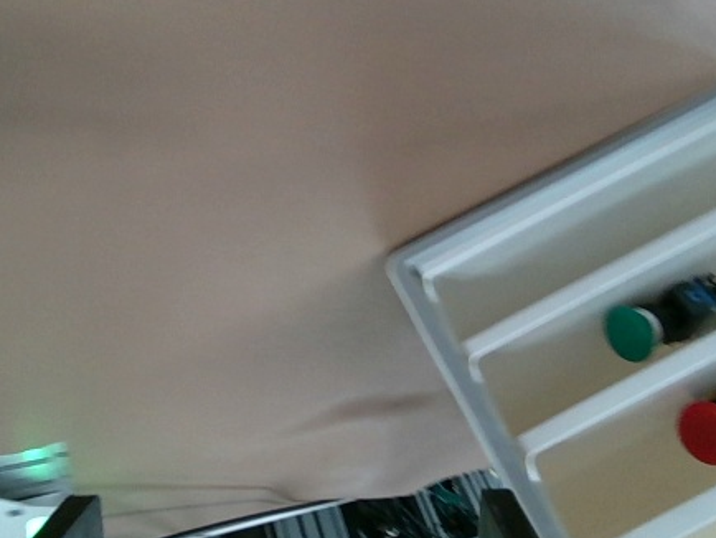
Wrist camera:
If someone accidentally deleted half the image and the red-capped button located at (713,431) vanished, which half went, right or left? Right
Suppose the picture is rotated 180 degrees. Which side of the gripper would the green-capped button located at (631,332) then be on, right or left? Left
